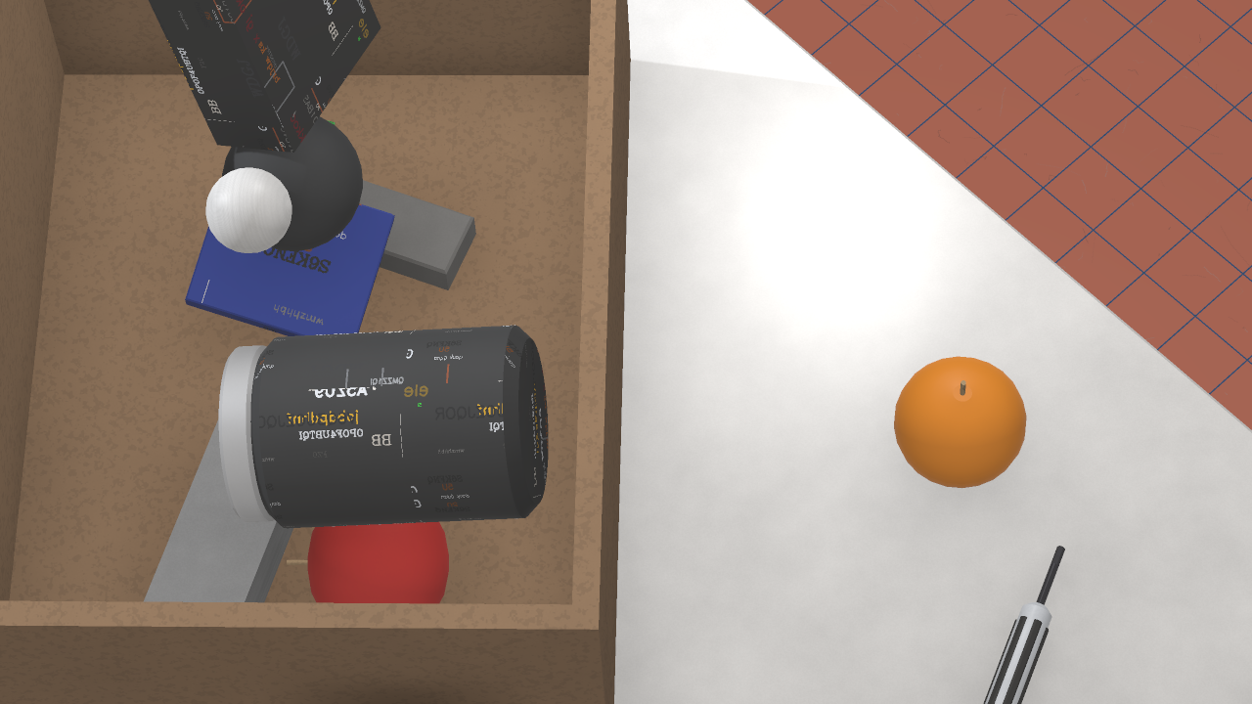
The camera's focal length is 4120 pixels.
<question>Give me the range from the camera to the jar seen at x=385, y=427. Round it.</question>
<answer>182 cm</answer>
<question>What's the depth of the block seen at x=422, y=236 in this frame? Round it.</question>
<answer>202 cm</answer>
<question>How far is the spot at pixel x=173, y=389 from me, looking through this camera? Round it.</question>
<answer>201 cm</answer>
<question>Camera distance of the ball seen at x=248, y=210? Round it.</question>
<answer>189 cm</answer>
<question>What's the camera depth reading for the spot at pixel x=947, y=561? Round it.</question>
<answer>195 cm</answer>
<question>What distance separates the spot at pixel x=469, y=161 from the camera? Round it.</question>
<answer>206 cm</answer>
